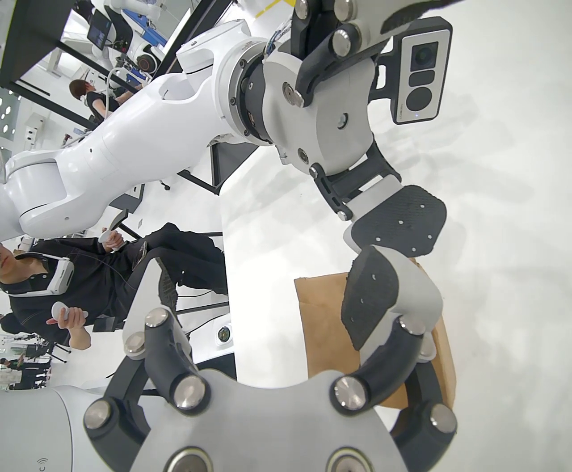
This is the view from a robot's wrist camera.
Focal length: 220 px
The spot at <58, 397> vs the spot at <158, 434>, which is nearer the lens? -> The spot at <158, 434>.
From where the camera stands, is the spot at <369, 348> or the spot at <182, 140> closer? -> The spot at <369, 348>.
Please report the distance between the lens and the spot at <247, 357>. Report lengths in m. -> 0.292m.
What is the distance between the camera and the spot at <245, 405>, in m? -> 0.058m.
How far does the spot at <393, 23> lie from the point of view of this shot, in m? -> 0.064m.
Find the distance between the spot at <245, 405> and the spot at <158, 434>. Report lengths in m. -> 0.022m.
